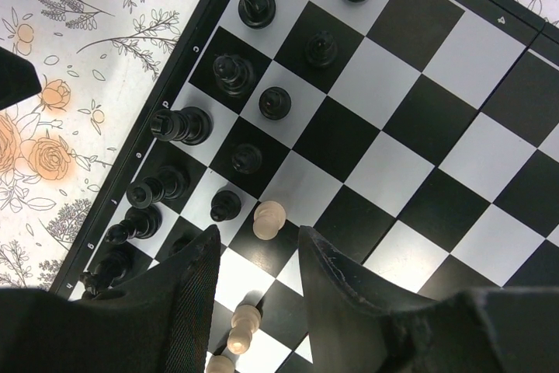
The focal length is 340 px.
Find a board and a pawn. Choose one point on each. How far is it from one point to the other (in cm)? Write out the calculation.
Board: at (424, 149), depth: about 16.2 cm
Pawn: at (271, 213), depth: about 17.0 cm
Offset in the image plane: about 8.0 cm
Depth offset = 17.0 - 16.2 = 0.8 cm
Distance = sqrt(offset in the image plane^2 + depth offset^2) = sqrt(8.0^2 + 0.8^2) = 8.0 cm
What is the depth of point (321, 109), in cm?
16.5
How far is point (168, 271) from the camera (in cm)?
9.1
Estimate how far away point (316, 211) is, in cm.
17.5
